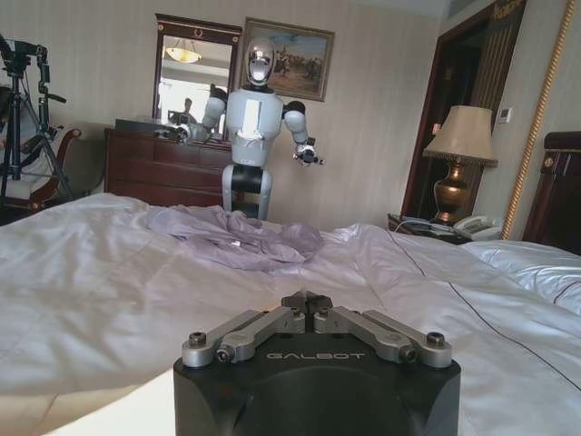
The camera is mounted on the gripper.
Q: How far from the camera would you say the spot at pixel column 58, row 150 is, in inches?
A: Roughly 99.9in
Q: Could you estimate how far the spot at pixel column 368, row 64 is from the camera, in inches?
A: Roughly 129.0in
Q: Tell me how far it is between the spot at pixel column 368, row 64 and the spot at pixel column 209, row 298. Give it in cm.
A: Roughly 312.8cm
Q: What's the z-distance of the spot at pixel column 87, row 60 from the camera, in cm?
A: Roughly 315.0cm
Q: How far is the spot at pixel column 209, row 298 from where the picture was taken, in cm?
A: Roughly 74.7cm
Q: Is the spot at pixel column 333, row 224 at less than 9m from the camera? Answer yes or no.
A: Yes
